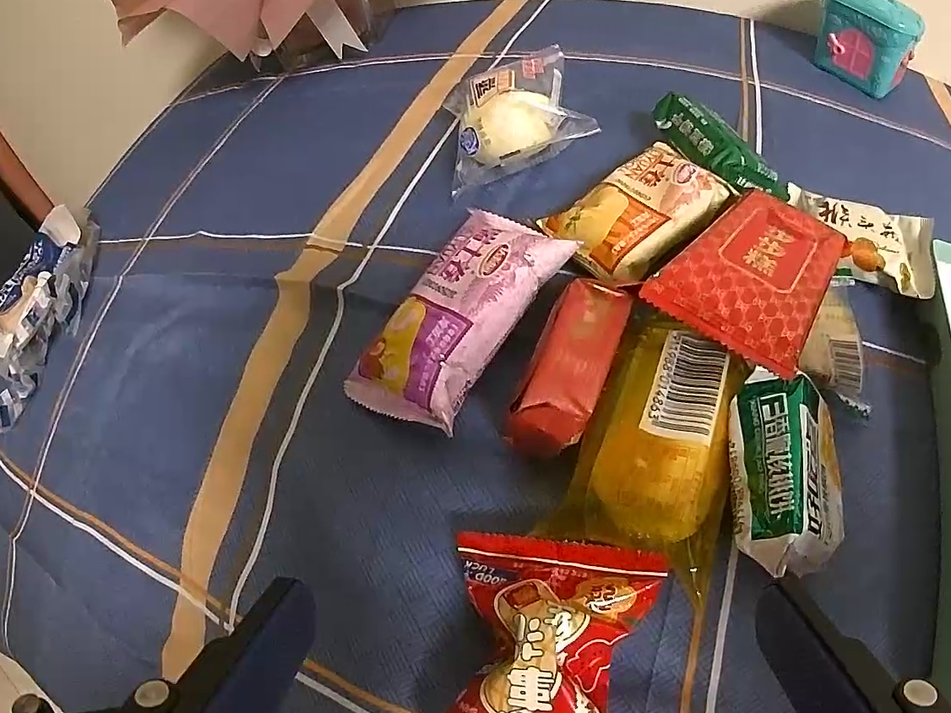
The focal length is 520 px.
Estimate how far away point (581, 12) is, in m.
0.364
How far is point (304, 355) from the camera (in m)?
0.240
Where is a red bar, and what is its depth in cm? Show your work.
Pixel: (570, 369)
Opposite edges: (533, 354), (604, 384)
Size in the image = √((604 − 533)² + (384 − 354)²) = 77 px
Physical size ≈ 2.7 cm
Depth = focal length × physical size / size in the image = 520 × 2.7 / 77 = 18.2 cm
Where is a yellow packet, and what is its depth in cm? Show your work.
Pixel: (663, 445)
Opposite edges: (592, 420), (728, 480)
Size in the image = √((728 − 592)² + (480 − 420)²) = 149 px
Physical size ≈ 5.0 cm
Depth = focal length × physical size / size in the image = 520 × 5.0 / 149 = 17.4 cm
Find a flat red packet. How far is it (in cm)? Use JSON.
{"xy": [747, 276], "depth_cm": 17.3}
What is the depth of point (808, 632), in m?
0.079
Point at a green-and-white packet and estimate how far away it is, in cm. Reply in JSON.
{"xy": [785, 470], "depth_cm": 14.6}
